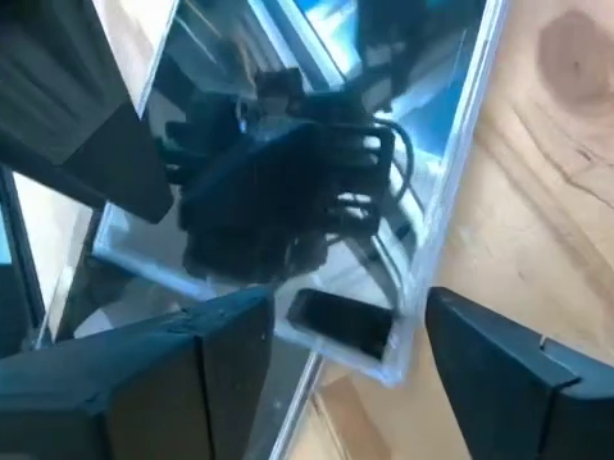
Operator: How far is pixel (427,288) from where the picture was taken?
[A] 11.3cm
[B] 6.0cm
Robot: A
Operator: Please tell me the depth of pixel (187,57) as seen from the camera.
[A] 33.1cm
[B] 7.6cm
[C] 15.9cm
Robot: C
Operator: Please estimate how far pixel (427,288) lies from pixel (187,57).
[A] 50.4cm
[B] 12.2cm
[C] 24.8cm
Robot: B
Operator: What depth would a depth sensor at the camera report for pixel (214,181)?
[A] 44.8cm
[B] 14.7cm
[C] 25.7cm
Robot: B
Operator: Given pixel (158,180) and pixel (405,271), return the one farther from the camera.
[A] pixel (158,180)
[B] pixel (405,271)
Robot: A
